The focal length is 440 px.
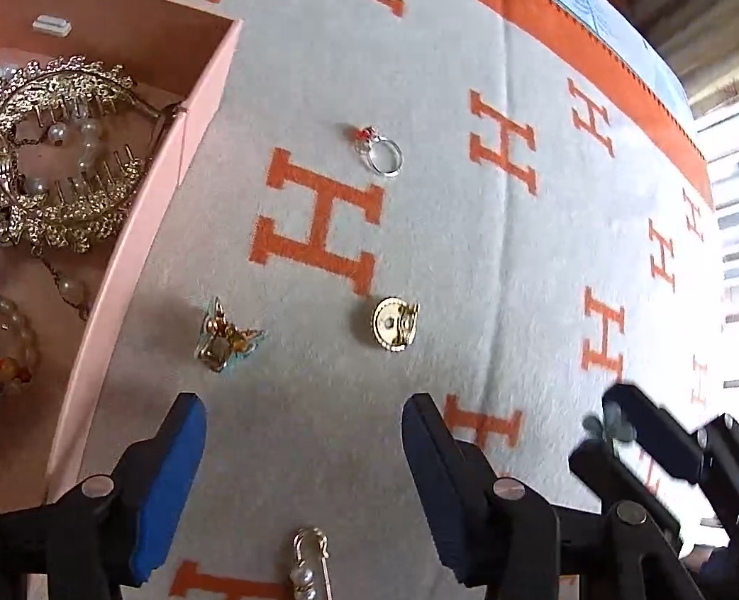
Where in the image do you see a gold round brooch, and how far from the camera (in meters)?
(394,323), 0.156 meters

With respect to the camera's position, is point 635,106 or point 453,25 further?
point 635,106

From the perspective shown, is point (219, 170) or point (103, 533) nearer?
point (103, 533)

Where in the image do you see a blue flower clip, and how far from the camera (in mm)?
(615, 414), 143 mm

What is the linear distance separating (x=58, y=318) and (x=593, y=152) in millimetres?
296

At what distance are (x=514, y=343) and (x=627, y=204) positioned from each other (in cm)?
15.6

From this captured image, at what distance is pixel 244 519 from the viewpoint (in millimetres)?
128

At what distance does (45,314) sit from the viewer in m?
0.106

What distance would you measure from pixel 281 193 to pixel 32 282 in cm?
9.0

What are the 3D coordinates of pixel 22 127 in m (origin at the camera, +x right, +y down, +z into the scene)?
(-0.115, -0.060, 0.104)

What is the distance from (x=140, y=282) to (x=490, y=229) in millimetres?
145

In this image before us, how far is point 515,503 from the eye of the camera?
0.075 m

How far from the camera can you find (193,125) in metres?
0.107

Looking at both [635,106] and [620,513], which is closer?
[620,513]

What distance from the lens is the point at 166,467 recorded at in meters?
0.080

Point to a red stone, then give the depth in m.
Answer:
(367, 134), 0.163 m

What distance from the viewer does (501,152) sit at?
202 millimetres

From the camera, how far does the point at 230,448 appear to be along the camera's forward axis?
0.425 feet

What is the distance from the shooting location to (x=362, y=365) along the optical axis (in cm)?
15.4

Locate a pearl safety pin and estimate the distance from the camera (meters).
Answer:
[313,584], 0.132 meters

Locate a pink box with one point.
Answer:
(132, 268)

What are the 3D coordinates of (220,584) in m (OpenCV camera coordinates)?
(-0.047, 0.099, 0.120)
